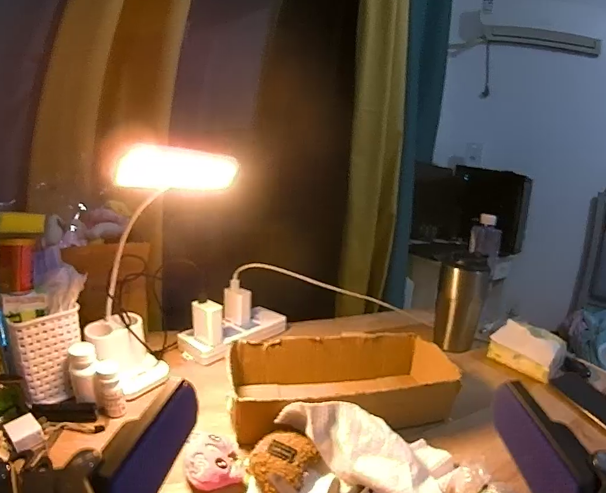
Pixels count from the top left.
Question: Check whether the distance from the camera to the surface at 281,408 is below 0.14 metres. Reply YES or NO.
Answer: NO

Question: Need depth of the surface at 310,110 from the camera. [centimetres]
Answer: 116.2 centimetres

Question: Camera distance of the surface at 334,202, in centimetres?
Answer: 118.4 centimetres

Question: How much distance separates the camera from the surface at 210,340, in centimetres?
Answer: 49.6 centimetres

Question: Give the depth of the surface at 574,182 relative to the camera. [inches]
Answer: 65.9 inches

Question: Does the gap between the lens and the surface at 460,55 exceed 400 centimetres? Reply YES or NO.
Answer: NO

